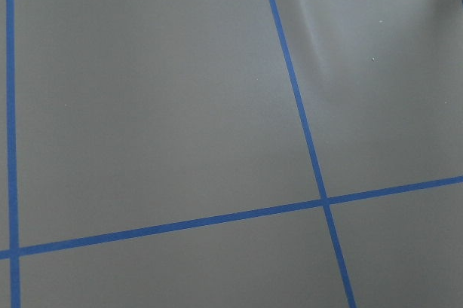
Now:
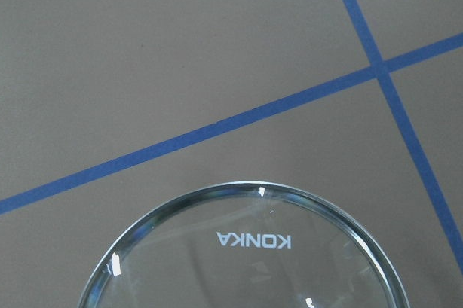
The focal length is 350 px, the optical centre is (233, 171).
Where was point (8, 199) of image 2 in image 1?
[105, 234]
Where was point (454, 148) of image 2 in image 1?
[357, 251]
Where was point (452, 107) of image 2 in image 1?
[358, 229]
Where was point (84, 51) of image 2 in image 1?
[169, 157]
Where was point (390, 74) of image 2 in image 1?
[330, 205]
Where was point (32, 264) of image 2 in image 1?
[112, 277]
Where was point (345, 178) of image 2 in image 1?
[300, 257]
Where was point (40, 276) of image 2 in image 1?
[116, 286]
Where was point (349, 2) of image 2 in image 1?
[314, 163]
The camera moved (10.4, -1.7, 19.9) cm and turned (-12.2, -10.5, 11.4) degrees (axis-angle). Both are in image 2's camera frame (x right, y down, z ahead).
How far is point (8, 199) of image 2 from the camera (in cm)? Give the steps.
Match in image 1: (105, 234)
Lens distortion: small
Corrected for the turn = (105, 234) rotated by (12.2, 10.5, -11.4) degrees = (182, 174)
Disparity in x = 182 - 8 = 174 px
Pixels from centre = 182 - 233 = -51 px
Depth = (focal length * move right - pixels from centre * move ahead) / disparity = (350 * 10.4 - (-51) * 19.9) / 174 = (3640 - (-1014.9)) / 174 = 4654.9 / 174 = 26.8 cm
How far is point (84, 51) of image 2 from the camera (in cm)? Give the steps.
Match in image 1: (169, 157)
Lens distortion: small
Corrected for the turn = (169, 157) rotated by (12.2, 10.5, -11.4) degrees = (224, 89)
Disparity in x = 224 - 84 = 140 px
Pixels from centre = 224 - 233 = -9 px
Depth = (focal length * move right - pixels from centre * move ahead) / disparity = (350 * 10.4 - (-9) * 19.9) / 140 = (3640 - (-179.1)) / 140 = 3819.1 / 140 = 27.3 cm
